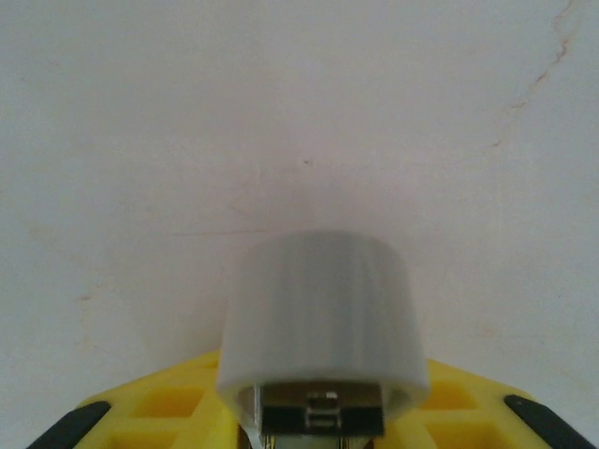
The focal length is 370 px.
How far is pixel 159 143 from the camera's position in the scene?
97 mm

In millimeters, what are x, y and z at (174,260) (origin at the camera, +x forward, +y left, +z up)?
(97, 33, -10)

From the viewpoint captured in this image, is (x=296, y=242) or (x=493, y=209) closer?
(x=296, y=242)

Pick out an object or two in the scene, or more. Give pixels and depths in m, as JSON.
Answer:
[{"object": "stapler", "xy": [323, 310], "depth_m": 0.060}]

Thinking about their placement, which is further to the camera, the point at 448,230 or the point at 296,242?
the point at 448,230

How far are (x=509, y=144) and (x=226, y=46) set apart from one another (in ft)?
0.264

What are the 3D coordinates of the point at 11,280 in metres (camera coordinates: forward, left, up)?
(0.097, 0.077, -0.015)

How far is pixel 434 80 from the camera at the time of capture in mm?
98

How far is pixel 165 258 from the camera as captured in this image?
0.097 m

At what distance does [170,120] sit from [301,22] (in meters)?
0.044

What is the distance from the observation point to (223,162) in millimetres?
98

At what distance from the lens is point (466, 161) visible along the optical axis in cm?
9.8

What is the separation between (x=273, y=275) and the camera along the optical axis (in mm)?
67

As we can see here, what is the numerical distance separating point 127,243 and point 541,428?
9.6cm

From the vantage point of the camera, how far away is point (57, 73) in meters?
0.097

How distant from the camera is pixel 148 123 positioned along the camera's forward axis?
9.7 centimetres

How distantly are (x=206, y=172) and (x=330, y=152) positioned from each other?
33 mm
